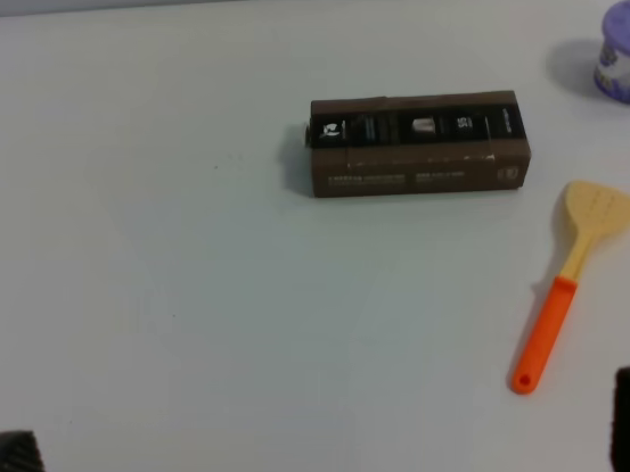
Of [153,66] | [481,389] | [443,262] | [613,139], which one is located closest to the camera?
[481,389]

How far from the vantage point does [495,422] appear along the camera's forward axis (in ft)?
1.276

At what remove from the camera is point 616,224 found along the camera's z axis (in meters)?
0.462

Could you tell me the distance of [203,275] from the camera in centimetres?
46.3

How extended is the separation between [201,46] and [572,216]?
35.5 centimetres

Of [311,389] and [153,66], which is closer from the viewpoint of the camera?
[311,389]

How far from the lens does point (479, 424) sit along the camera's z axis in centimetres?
38.9

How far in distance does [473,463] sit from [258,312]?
0.159 meters

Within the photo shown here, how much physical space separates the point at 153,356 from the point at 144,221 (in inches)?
4.42

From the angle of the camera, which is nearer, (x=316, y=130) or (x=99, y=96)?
(x=316, y=130)

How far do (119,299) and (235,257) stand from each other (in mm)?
80

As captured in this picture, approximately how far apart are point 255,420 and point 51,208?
0.743ft

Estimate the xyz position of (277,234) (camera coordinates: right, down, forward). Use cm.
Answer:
(-2.6, -0.1, 48.3)

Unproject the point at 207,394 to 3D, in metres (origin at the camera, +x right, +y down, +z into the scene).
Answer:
(-0.063, 0.093, 0.408)

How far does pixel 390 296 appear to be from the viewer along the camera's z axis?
0.446 meters

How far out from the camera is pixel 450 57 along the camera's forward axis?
59.8 cm

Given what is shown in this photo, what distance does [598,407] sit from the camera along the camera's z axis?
1.283ft

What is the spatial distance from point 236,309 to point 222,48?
0.280 meters

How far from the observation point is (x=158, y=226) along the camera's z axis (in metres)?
0.491

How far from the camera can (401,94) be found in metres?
0.571

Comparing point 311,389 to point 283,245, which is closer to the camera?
point 311,389

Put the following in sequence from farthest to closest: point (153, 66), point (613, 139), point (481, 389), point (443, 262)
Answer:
1. point (153, 66)
2. point (613, 139)
3. point (443, 262)
4. point (481, 389)

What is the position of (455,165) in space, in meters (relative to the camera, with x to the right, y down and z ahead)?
(0.097, -0.049, 0.476)
